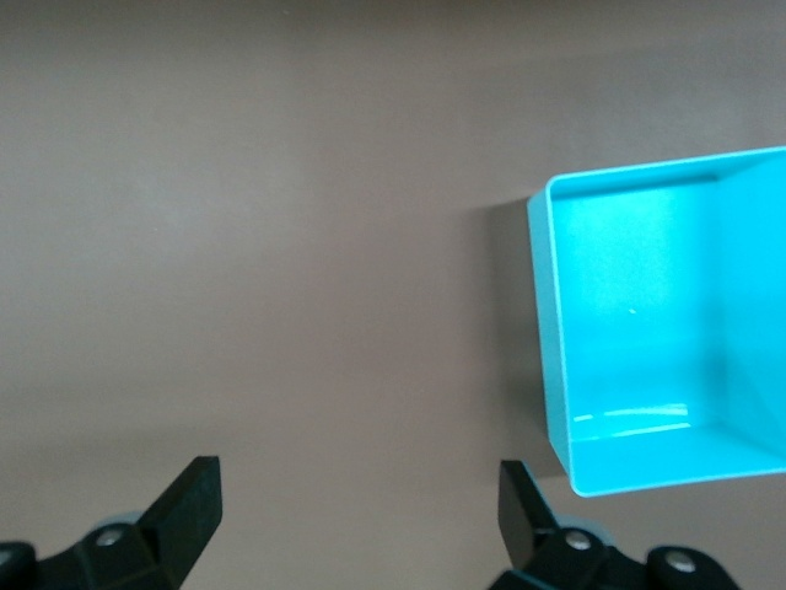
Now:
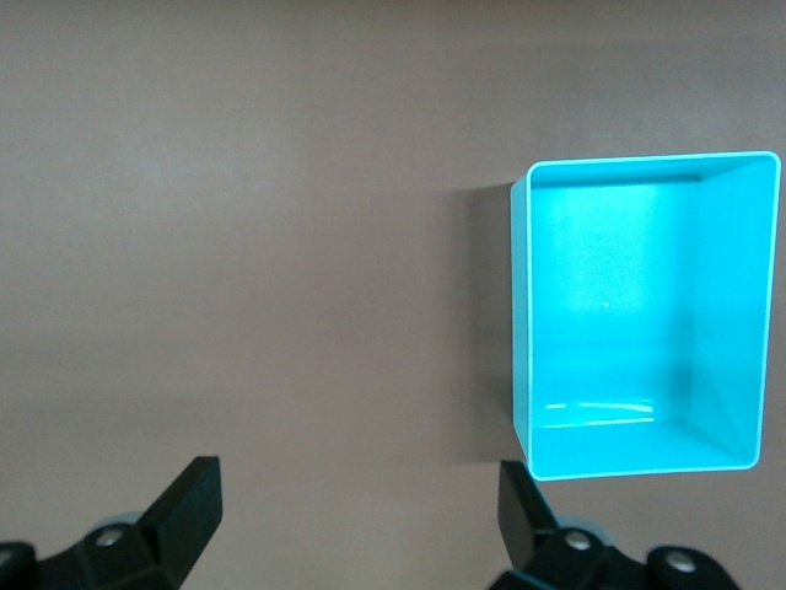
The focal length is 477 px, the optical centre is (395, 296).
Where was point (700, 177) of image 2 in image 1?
[717, 177]
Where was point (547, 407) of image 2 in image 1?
[577, 419]
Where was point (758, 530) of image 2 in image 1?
out of view
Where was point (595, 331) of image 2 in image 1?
[623, 338]
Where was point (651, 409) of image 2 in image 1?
[685, 413]
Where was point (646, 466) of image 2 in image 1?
[691, 474]
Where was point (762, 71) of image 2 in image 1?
[769, 68]
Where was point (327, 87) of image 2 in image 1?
[339, 118]
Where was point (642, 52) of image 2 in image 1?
[648, 59]
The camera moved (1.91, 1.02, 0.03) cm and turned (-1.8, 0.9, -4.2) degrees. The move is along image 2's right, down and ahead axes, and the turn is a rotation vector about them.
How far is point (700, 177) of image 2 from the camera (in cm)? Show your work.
Match in image 1: (717, 177)
Lens distortion: small
With the camera's turn undone = (717, 177) rotated by (1.8, -0.9, 4.2) degrees = (717, 186)
Shift in x = 717 − 700 = 17 px
Pixels from centre = 717 − 395 = 322 px
Depth = (focal length × move right − pixels from centre × move ahead) / shift = (477 × 1.91 − 322 × 0.03) / 17 = (911.07 − 9.66) / 17 = 901.41 / 17 = 53.0 cm
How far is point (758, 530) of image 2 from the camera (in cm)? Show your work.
Match in image 1: out of view, so can't triangulate
Depth by eye ≈ 60.5 cm
